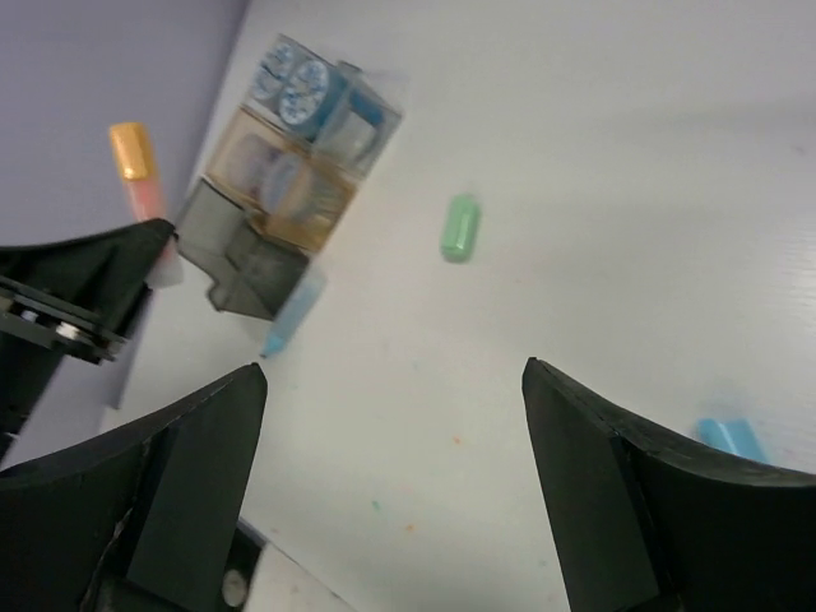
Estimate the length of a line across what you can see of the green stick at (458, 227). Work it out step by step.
Real span ≈ 2.4 cm
Opposite edges: (445, 224), (477, 232)
Apparent span = √((477 − 445)² + (232 − 224)²) = 33 px
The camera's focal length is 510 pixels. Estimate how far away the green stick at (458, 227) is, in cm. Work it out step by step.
Distance from the camera = focal length × real span / apparent span = 510 × 2.4 / 33 = 37.1 cm
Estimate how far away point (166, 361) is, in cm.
61.0
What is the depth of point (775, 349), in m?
0.24
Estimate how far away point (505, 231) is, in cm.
35.8
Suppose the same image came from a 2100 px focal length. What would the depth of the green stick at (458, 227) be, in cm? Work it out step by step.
Distance from the camera = focal length × real span / apparent span = 2100 × 2.4 / 33 = 152.7 cm
